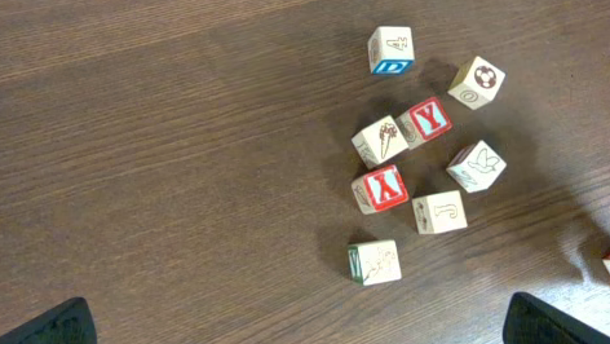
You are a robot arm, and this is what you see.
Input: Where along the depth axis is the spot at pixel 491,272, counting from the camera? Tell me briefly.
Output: The camera is separated from the spot at pixel 491,272 by 36.6 cm.
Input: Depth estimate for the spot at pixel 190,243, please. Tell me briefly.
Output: The spot at pixel 190,243 sits 32.8 cm from the camera.
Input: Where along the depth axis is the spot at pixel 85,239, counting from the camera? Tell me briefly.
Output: The distance from the camera to the spot at pixel 85,239 is 31.6 cm.
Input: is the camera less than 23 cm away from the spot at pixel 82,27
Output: no
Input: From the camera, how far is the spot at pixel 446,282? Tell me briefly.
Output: The spot at pixel 446,282 appears at a camera distance of 35.7 cm.
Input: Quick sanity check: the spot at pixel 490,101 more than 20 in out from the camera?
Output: no
